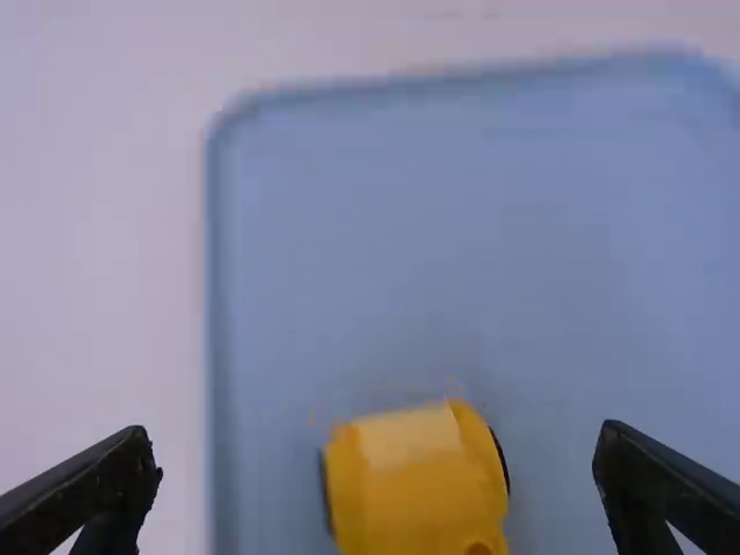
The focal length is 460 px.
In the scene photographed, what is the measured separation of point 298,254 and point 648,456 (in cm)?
17.3

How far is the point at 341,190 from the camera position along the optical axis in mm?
236

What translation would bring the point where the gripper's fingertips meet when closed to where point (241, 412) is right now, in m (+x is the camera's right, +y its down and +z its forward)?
(-0.057, 0.021, 0.102)

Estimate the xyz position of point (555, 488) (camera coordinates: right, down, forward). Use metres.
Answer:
(0.076, 0.084, 0.185)

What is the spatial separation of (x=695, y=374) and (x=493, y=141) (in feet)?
0.490

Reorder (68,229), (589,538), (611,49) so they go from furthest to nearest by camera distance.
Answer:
(611,49) → (68,229) → (589,538)

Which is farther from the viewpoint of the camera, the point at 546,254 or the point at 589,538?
the point at 546,254

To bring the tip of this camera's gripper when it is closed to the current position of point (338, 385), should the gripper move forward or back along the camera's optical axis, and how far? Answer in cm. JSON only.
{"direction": "forward", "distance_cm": 10.5}

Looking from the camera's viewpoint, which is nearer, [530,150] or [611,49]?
[530,150]

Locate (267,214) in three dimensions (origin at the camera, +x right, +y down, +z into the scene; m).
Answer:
(-0.053, -0.035, 0.231)

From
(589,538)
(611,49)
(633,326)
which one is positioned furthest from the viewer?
(611,49)

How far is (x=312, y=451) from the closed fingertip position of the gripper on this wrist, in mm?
104

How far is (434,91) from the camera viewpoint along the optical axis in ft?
0.863

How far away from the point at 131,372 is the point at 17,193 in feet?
0.406

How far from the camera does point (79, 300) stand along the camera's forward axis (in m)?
0.216

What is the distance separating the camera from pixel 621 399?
7.77 inches

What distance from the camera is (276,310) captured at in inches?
8.38

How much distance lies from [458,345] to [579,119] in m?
0.151

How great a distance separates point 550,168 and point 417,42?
0.119 m

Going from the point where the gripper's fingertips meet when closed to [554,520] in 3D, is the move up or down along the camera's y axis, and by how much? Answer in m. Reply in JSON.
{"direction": "down", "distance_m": 0.061}

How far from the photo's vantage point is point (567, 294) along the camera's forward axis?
0.216 metres

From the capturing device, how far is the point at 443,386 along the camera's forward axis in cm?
20.0

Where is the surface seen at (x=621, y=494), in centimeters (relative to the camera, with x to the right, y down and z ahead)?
(4.7, 4.0, 8.5)

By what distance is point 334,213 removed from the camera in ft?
0.757

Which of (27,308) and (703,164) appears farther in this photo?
(703,164)

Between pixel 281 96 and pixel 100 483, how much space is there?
23.5 centimetres

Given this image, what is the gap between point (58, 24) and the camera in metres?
0.285
